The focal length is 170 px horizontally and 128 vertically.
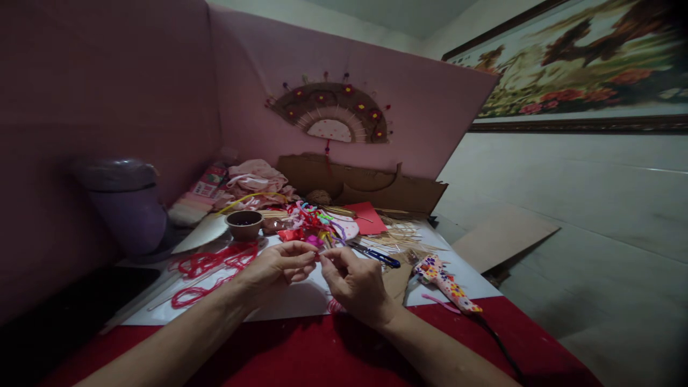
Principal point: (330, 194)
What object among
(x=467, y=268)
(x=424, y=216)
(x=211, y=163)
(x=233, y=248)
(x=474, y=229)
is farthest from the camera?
(x=474, y=229)

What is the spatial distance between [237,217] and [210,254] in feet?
0.361

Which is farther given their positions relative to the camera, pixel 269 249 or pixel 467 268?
pixel 467 268

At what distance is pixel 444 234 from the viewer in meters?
1.582

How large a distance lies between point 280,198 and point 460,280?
51.0 cm

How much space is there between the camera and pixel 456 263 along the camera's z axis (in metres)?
0.405

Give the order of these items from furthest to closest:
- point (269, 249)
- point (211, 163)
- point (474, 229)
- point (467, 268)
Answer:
point (474, 229) > point (211, 163) > point (467, 268) > point (269, 249)

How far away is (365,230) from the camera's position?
47.5 centimetres

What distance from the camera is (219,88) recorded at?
44.1 centimetres

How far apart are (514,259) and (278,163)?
1.666m

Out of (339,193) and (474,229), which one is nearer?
(339,193)

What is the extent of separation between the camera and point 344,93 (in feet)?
1.515

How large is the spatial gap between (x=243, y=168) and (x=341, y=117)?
1.134 feet

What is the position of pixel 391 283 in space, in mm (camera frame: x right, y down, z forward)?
(111, 215, 306)

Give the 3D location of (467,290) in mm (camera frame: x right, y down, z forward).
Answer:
(275, 257, 337)

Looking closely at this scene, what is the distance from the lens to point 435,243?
493 mm

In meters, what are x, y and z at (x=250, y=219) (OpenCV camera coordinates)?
(-0.186, 0.078, 0.394)

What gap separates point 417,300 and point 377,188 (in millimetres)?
419

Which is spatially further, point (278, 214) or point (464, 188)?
point (464, 188)

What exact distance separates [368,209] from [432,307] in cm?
32.6

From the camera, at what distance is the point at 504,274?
44.65 inches

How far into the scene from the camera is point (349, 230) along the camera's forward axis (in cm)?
43.2

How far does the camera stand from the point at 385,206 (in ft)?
2.091
